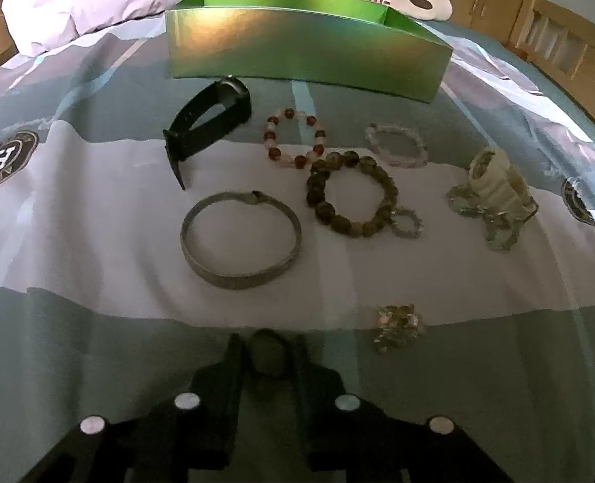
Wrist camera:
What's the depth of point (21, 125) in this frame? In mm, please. 193 millimeters
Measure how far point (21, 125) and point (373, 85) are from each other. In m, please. 0.351 meters
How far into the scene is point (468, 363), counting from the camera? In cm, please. 13.2 centimeters
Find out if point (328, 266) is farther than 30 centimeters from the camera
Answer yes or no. no
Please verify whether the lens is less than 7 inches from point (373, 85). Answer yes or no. no
